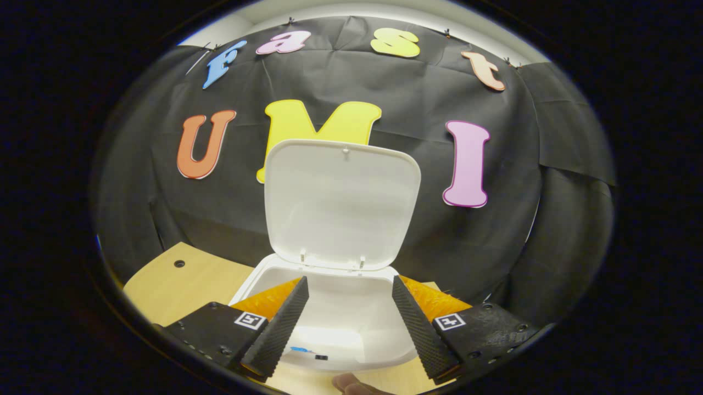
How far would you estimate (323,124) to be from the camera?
17.47 inches

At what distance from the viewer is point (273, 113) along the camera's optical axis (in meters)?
0.430

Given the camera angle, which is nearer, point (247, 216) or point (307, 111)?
point (307, 111)

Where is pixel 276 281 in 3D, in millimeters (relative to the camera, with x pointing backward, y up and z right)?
(-232, -138, -121)

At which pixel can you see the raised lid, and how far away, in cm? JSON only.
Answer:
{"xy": [340, 203], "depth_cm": 21.4}

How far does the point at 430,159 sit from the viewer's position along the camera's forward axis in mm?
454

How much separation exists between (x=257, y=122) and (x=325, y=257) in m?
0.505

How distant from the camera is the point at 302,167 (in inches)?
7.64

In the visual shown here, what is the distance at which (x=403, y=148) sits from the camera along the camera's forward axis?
458mm

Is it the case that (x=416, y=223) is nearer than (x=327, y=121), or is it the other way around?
(x=327, y=121)

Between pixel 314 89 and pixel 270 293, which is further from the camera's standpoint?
pixel 314 89

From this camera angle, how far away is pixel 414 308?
0.290 feet

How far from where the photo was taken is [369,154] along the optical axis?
192 mm

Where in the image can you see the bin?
(351, 323)

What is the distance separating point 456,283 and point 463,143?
60.4cm

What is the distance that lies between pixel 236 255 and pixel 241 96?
26.52 inches

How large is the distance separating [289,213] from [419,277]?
559 millimetres

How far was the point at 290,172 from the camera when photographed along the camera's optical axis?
0.641ft

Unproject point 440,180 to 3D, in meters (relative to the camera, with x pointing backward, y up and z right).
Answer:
(-0.458, 0.076, 0.252)
